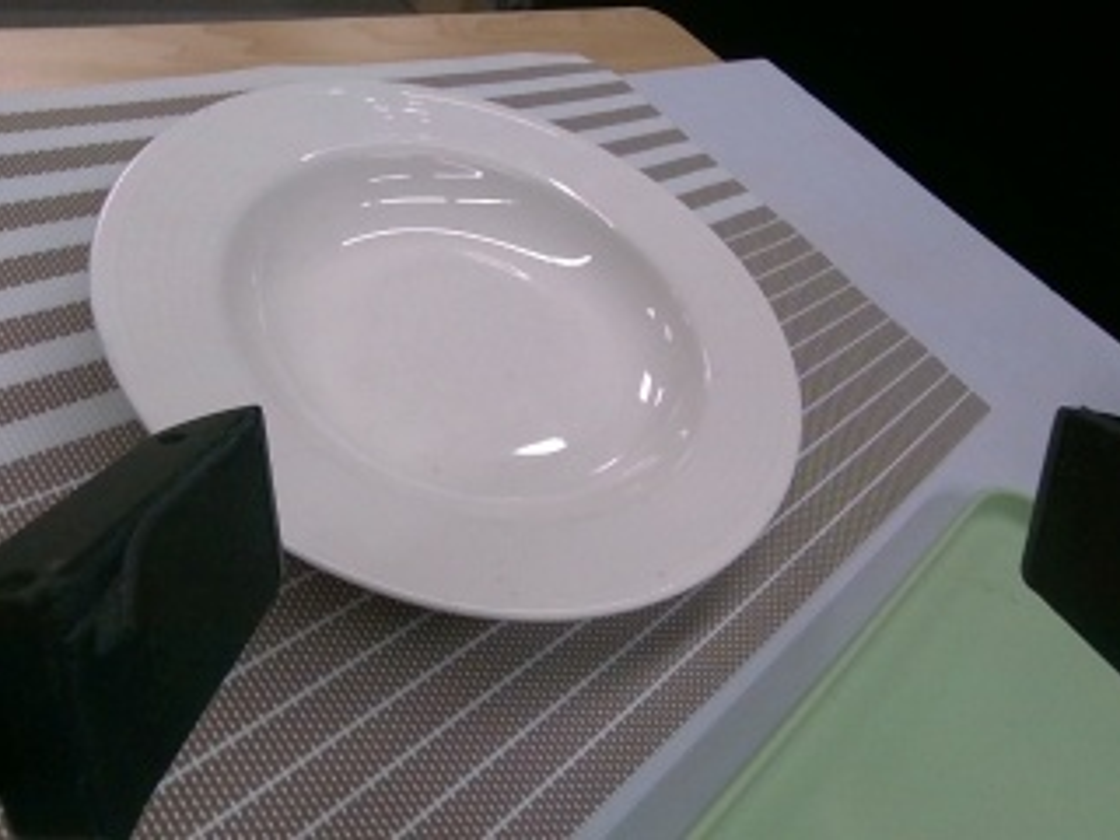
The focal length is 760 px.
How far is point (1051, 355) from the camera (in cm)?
41.5
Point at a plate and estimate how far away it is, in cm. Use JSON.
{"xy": [393, 267], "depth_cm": 26.3}
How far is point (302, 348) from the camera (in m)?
0.225
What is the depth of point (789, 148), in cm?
46.1
